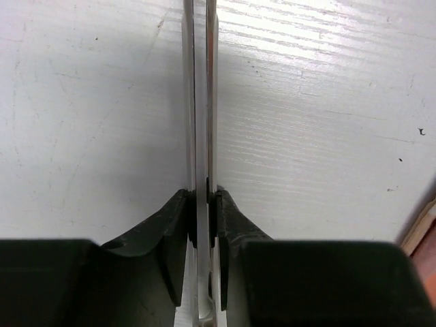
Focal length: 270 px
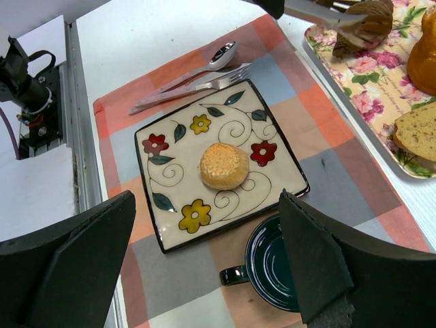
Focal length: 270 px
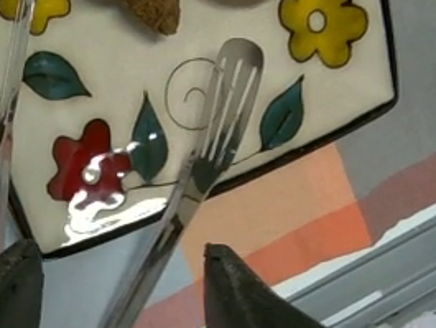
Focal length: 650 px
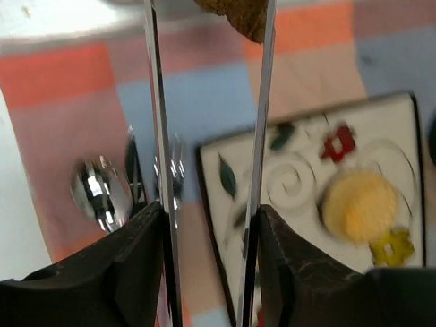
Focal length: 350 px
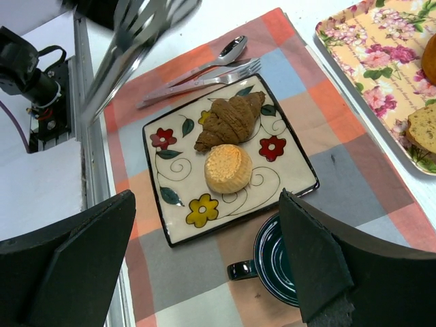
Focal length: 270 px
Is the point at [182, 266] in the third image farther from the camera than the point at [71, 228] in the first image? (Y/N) Y.
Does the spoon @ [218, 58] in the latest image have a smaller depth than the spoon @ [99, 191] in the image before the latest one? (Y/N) N.
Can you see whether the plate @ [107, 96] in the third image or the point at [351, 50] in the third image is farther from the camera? The point at [351, 50] in the third image.
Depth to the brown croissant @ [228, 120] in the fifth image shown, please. 0.358 m.
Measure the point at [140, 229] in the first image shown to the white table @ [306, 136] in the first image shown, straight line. 0.095 m.
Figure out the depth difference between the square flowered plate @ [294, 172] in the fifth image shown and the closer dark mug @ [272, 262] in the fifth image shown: 0.090 m.
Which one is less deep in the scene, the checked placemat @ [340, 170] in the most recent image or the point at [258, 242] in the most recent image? The point at [258, 242] in the most recent image.
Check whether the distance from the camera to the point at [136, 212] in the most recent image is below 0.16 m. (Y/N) N.
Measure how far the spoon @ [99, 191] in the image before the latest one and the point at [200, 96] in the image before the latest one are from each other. 0.106 m.
